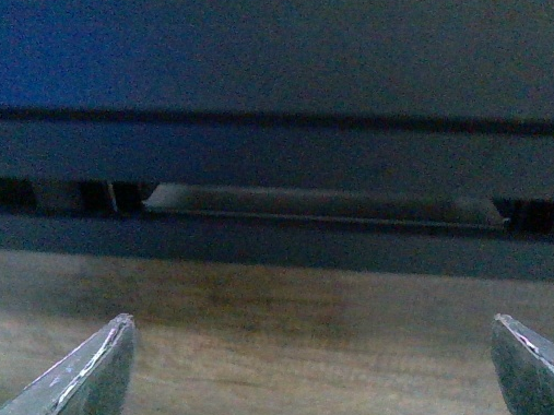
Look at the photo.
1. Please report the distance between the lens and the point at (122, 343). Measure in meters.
0.091 meters
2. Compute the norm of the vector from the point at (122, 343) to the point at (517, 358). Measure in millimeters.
83 millimeters
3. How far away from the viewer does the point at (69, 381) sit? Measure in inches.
2.9 inches
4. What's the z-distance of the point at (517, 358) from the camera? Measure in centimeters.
8.9 centimeters
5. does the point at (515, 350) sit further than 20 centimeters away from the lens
no
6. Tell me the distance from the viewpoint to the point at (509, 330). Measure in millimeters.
92 millimeters
